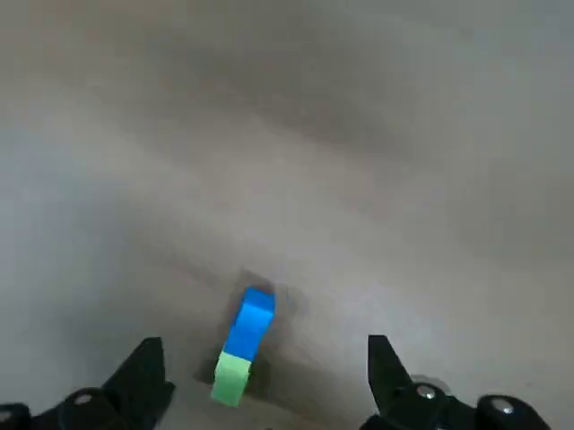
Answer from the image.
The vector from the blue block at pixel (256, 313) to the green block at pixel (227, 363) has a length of 0.04 m.
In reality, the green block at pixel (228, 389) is 0.02 m wide.
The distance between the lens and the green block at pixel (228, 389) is 0.21 m.
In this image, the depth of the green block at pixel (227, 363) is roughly 0.21 m.
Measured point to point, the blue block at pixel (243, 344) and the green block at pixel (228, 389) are 0.03 m apart.
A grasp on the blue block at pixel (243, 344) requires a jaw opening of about 0.02 m.
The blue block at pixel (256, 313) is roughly 0.02 m across.
